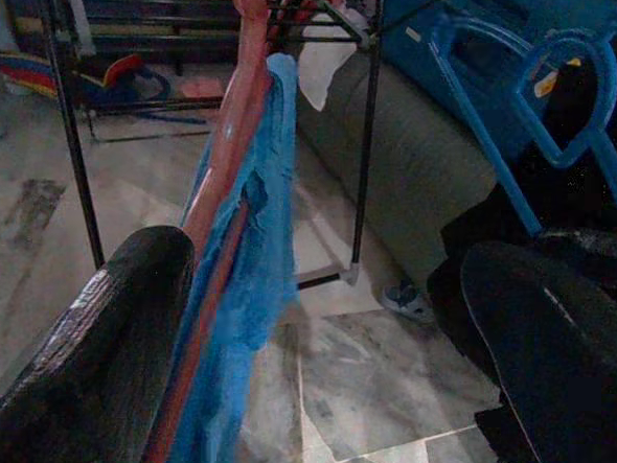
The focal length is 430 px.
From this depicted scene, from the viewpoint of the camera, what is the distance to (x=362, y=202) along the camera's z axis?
36.38 inches

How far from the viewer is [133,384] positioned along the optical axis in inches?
2.68

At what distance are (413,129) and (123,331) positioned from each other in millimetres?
863

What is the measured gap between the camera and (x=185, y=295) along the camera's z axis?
9.5 cm

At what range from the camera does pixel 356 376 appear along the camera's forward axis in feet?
2.880

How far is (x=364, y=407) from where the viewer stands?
0.840 meters

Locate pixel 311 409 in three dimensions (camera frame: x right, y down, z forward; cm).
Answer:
(0.5, 33.7, 81.1)

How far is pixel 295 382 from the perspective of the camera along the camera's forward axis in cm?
83.9

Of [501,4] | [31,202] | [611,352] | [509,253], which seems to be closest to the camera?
[611,352]

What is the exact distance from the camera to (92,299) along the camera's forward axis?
0.213ft

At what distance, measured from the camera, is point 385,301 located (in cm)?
101.2

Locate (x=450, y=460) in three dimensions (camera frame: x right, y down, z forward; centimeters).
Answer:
(26.9, 43.6, 81.4)

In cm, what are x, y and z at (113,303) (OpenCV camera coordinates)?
(-3.0, 1.1, 6.5)

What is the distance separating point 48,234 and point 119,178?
0.736 ft

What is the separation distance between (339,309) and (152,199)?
1.761ft

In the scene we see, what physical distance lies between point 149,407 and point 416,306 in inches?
37.50

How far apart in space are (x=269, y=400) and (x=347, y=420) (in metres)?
0.154

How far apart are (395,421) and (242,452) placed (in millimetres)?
302

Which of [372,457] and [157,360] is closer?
[157,360]

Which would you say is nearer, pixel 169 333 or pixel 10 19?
pixel 169 333

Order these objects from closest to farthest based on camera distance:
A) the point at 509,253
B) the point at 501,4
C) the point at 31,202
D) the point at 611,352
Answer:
the point at 611,352 → the point at 509,253 → the point at 501,4 → the point at 31,202

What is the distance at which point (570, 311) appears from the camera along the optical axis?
6.8cm
